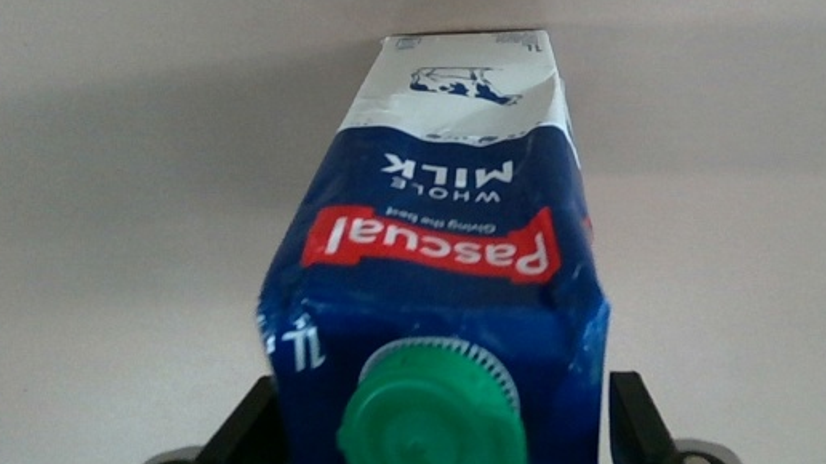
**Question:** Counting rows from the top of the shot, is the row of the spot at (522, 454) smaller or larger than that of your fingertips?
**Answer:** Larger.

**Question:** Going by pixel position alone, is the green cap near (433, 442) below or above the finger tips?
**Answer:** Below.

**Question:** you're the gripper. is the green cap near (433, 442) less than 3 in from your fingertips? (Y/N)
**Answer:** Y.

